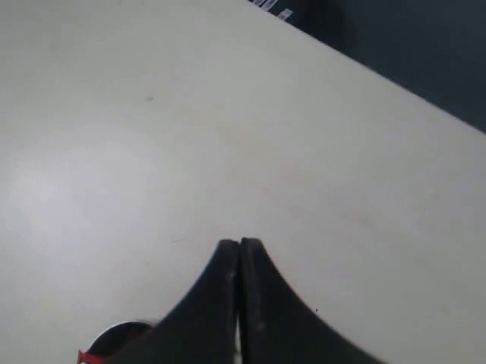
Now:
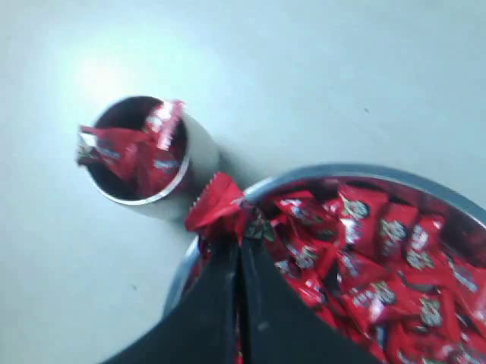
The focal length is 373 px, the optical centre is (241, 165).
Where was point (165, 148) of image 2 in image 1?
out of view
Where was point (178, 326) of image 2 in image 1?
on the gripper
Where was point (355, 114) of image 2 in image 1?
hidden
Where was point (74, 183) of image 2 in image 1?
out of view
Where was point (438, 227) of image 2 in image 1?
out of view
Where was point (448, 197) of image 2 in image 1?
out of view
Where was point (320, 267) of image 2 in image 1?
out of view
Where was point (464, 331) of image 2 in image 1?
out of view
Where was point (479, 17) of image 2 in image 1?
[394, 233]
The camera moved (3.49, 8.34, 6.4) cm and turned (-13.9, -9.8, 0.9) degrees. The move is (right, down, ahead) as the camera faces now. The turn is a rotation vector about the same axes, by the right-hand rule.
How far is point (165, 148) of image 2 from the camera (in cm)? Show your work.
Match in image 1: out of view, so can't triangulate
Estimated depth ≈ 20.6 cm
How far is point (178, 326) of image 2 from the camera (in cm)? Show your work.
Match in image 1: it moves with the camera, so can't triangulate
Estimated depth ≈ 7.0 cm
